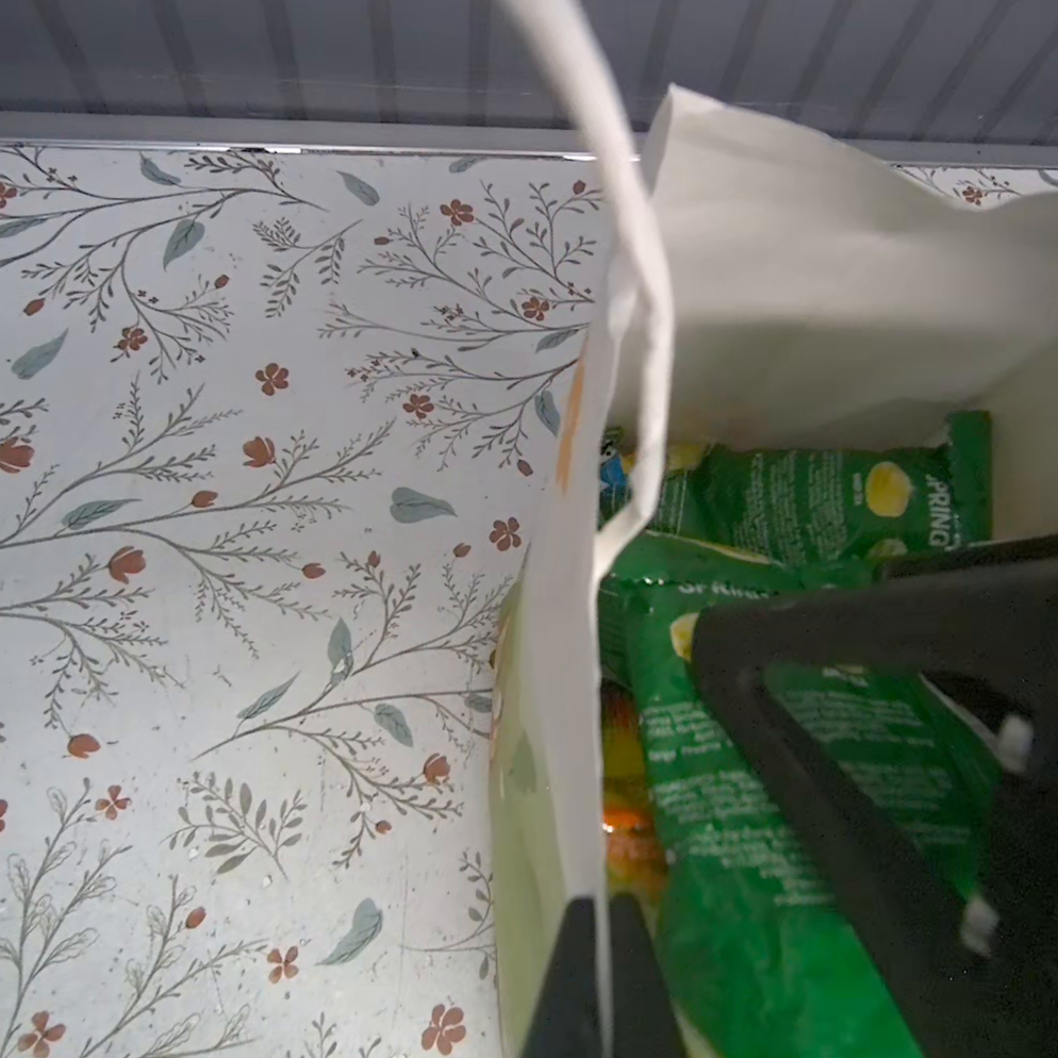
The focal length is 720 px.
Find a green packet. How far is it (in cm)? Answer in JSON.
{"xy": [800, 506], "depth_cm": 19.9}
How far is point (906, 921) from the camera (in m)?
0.10
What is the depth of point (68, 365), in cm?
35.1
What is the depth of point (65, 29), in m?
0.39
